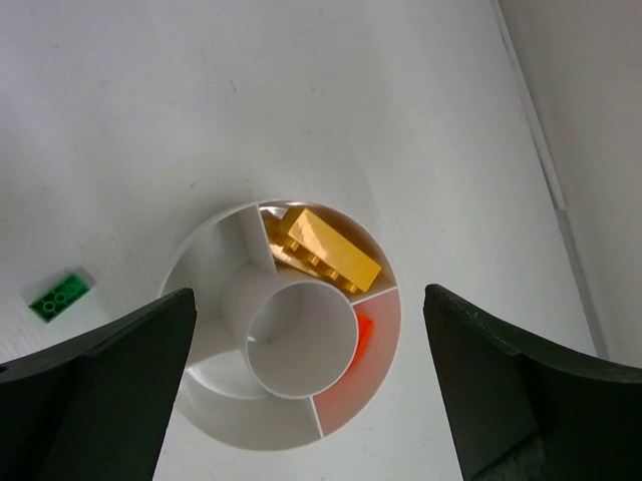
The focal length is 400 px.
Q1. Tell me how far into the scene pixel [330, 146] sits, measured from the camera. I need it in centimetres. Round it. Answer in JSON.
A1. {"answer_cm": 33}

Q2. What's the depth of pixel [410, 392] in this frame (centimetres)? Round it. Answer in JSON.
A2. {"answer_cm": 37}

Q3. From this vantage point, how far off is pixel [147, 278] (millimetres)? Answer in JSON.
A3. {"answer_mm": 285}

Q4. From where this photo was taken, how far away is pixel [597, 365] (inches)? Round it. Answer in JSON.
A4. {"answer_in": 3}

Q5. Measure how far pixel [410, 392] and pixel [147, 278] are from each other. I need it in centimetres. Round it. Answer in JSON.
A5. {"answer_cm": 26}

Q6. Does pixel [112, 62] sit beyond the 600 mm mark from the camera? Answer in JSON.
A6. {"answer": false}

